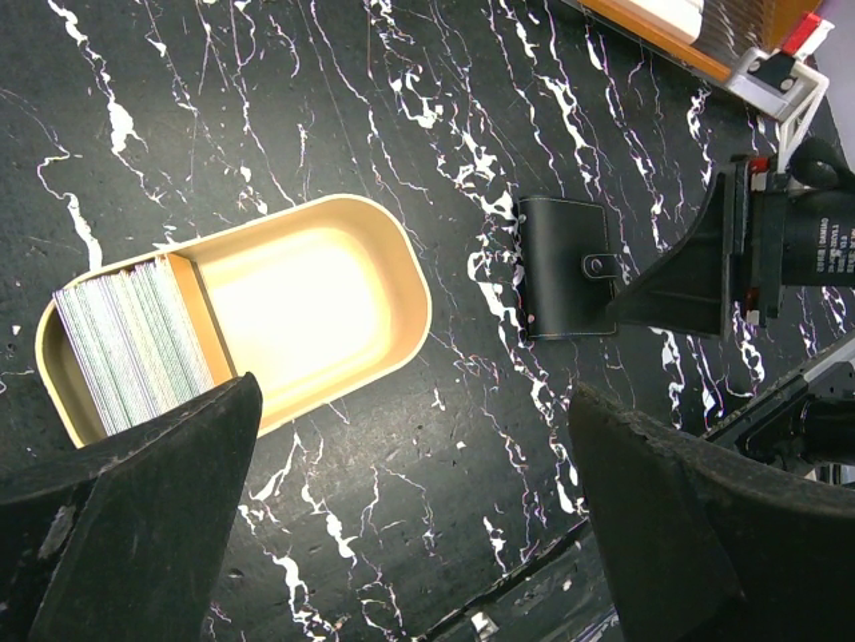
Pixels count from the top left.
find the forward offset of the smooth tan oval tray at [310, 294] from the fingertips along the gripper's axis
Answer in centimetres. Answer in a sentence. Answer: Along the gripper's pointing direction, the smooth tan oval tray lies ahead of the fingertips by 13.4 centimetres.
How much left-right adjustment before the fingers are lined up with the smooth tan oval tray? Answer in centimetres. Answer in a sentence. Answer: Centering the tool tip on the smooth tan oval tray calls for a sideways translation of 6.3 centimetres left.
